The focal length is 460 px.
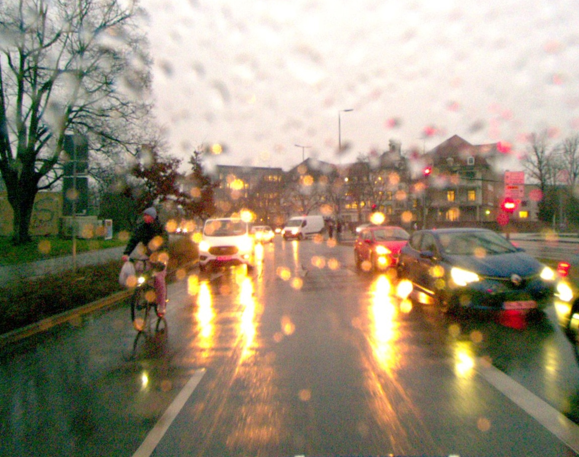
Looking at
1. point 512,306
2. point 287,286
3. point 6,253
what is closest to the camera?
point 512,306

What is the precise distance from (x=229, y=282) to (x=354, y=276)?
15.0 feet

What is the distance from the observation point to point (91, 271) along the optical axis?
12434mm

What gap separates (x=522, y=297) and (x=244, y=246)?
1117cm

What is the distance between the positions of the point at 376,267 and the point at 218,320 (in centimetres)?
760

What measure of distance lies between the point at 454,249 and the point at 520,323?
135 inches

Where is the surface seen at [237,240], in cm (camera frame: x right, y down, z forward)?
(-185, 45, 1676)

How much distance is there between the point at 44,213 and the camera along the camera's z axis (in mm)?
59100

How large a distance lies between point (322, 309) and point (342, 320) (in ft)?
4.14

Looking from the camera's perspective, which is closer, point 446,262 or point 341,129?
point 446,262

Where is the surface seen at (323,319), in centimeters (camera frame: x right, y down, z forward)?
(63, 162, 819)

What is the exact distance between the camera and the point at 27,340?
23.2 feet

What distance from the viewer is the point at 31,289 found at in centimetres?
929

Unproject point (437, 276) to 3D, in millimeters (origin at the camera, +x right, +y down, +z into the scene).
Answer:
(2586, 838, 7926)

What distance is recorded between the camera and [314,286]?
12.3 metres

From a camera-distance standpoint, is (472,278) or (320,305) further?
(320,305)

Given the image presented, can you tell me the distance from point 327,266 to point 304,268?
926 millimetres

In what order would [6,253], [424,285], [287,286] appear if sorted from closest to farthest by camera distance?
[424,285] → [287,286] → [6,253]

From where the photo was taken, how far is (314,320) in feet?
26.7

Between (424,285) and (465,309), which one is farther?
(424,285)

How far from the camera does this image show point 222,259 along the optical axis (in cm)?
1631

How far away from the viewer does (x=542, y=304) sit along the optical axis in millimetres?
6726

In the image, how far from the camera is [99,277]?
12352 mm
